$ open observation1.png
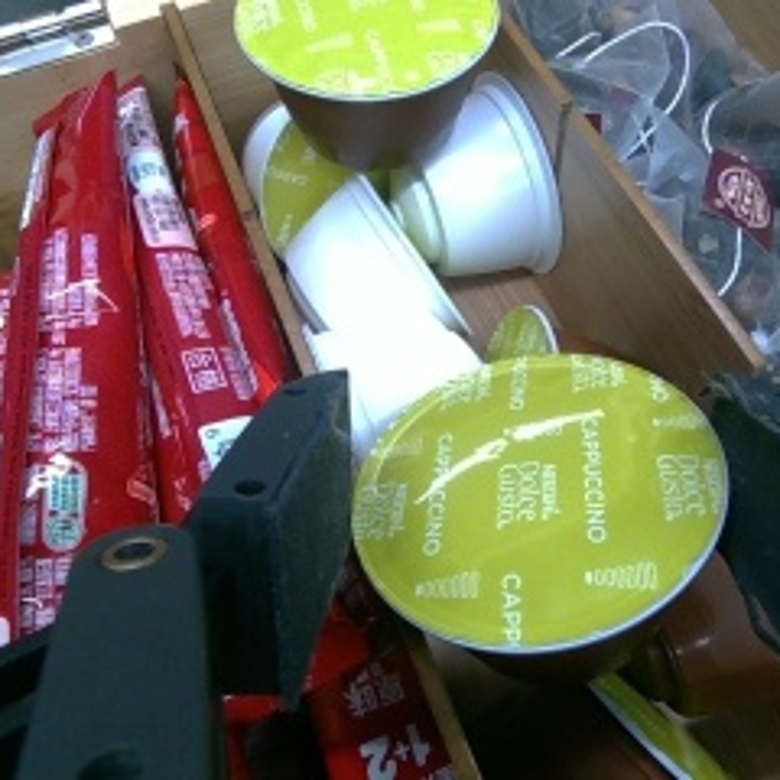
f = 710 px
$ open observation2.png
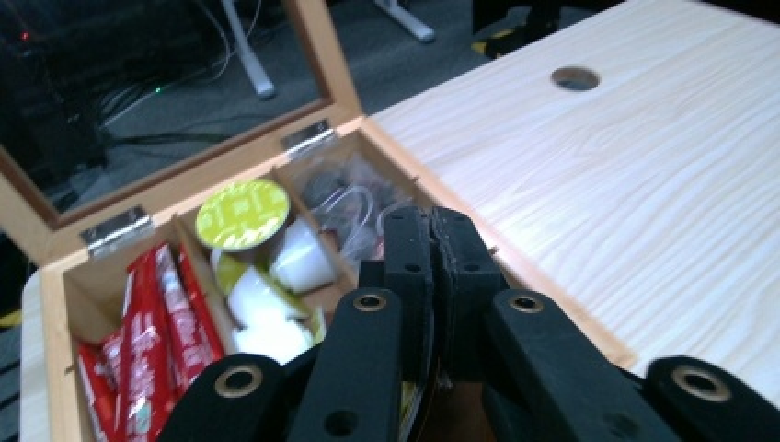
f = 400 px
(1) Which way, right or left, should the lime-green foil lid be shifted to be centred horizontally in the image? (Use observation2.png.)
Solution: right
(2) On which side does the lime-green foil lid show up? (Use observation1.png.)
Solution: right
